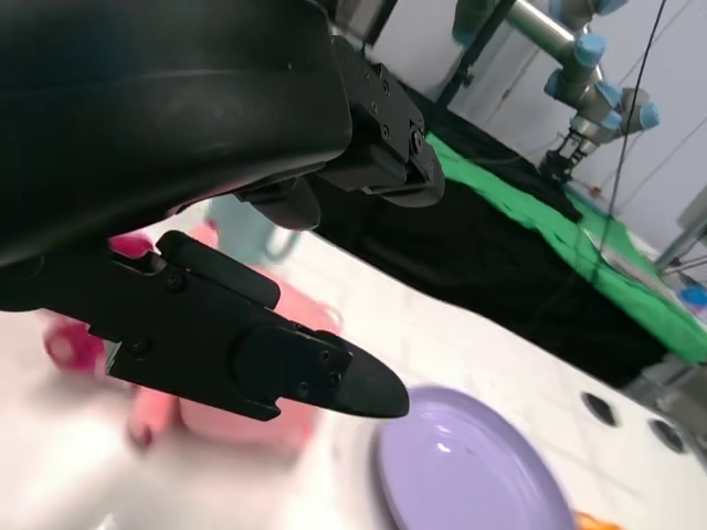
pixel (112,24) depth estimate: 2 inches
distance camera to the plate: 15 inches
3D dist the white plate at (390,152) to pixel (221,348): Not found
